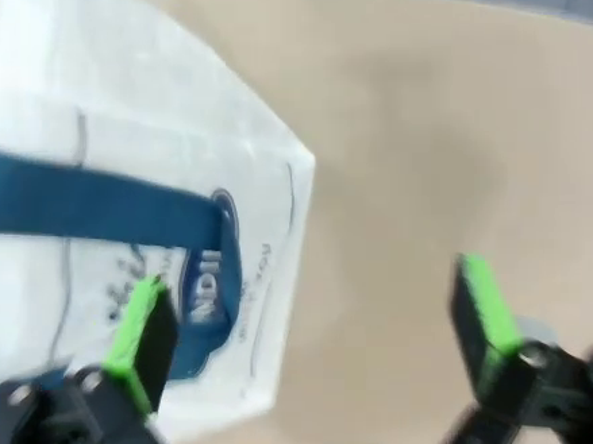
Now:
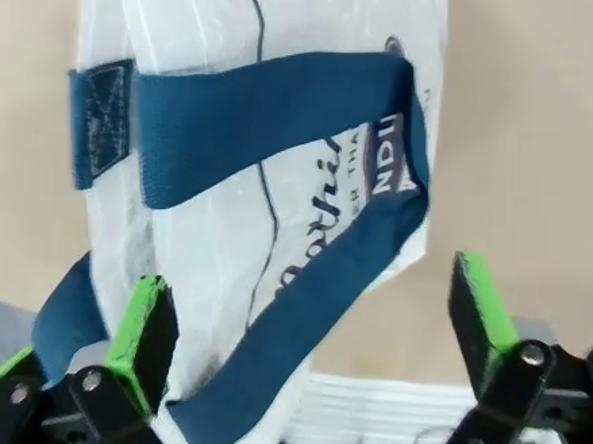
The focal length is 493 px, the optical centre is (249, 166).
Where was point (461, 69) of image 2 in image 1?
[324, 247]
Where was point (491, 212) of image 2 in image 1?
[340, 383]
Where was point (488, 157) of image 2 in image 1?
[341, 330]
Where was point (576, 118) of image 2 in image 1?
[430, 303]
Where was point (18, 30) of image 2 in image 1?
out of view
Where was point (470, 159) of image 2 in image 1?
[324, 330]
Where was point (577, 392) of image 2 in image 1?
on the gripper
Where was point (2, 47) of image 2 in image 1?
out of view
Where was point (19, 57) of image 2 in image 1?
out of view
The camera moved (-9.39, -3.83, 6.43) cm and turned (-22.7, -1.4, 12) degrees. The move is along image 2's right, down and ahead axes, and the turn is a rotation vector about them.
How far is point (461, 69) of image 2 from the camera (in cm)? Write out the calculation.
In image 1: (324, 247)
Lens distortion: too large to triangulate
Estimated depth ≈ 36.0 cm
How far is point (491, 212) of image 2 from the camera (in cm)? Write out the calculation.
In image 1: (340, 383)
Lens distortion: too large to triangulate
Estimated depth ≈ 39.2 cm
